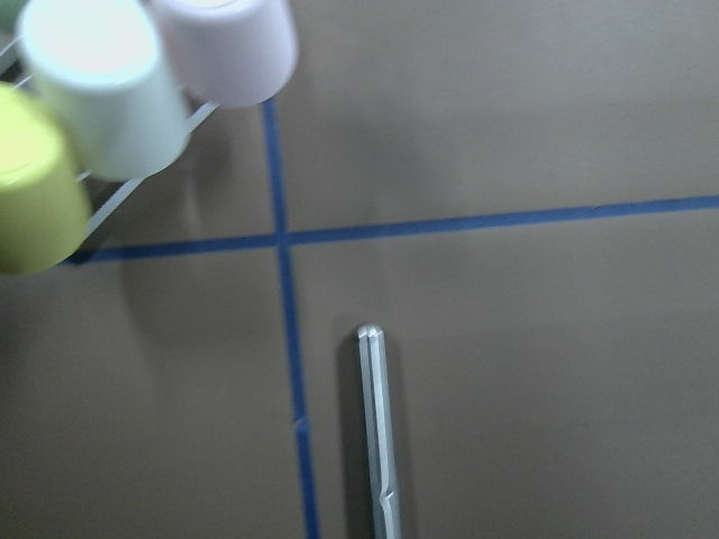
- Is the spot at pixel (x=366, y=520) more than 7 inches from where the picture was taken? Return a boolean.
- True
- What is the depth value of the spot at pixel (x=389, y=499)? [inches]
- 14.4 inches
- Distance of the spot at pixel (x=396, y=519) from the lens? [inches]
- 14.5 inches
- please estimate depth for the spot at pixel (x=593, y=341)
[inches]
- 15.3 inches
